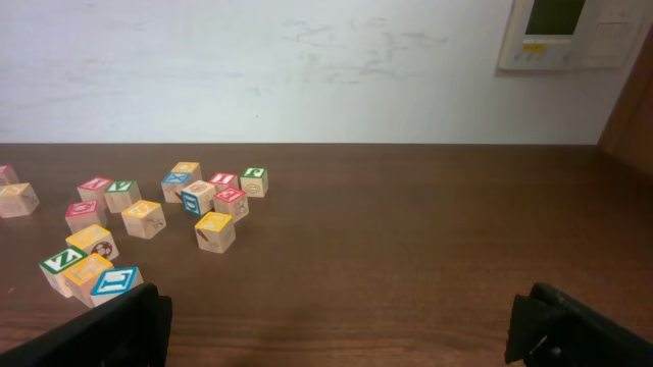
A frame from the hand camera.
Am I, at my fingertips, closer than 0.6 m to the red-faced cube near column 85, row 214? (Y/N)
=> Y.
Would you need to slide right to line up with the green-faced cube near column 53, row 265? (Y/N)
=> N.
